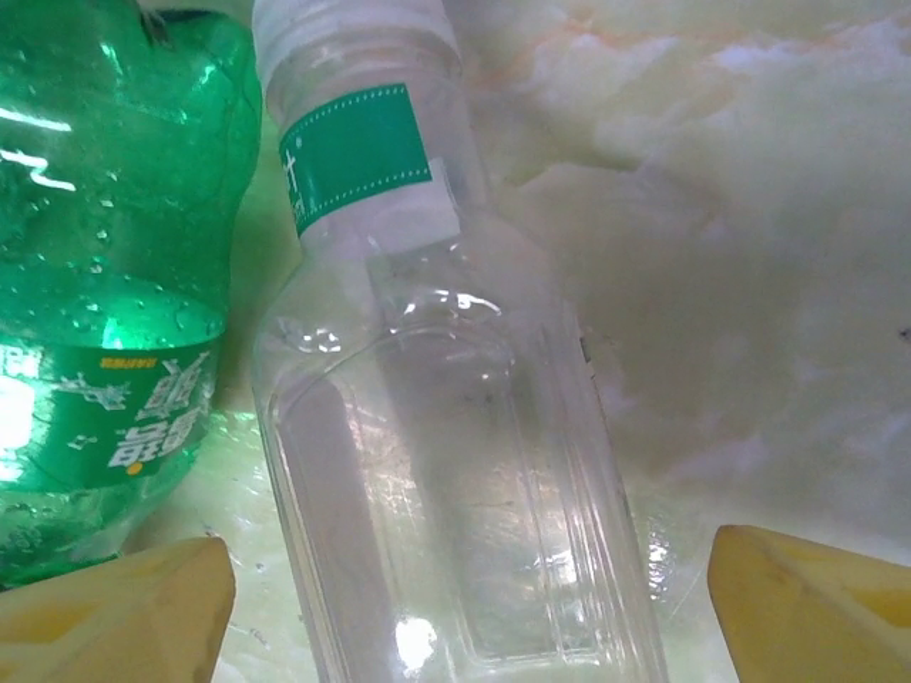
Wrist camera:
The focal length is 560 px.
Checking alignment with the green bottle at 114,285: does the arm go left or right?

left

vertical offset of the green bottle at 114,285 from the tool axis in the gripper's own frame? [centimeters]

up by 3.7cm

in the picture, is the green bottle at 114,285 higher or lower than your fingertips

higher

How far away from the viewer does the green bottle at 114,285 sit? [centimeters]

10.7cm

